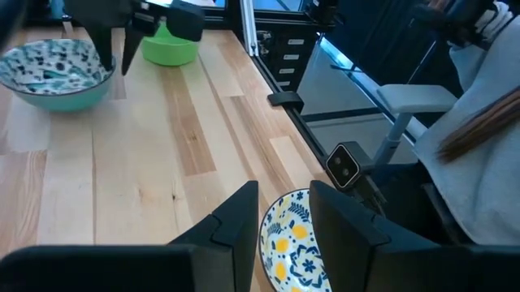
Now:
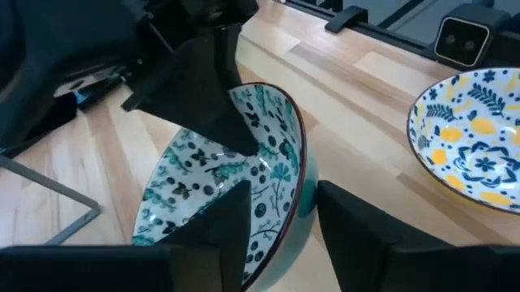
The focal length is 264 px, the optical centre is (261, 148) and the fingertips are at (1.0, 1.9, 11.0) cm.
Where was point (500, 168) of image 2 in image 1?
[316, 273]
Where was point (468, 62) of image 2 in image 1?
[341, 183]
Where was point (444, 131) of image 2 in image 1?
[296, 227]
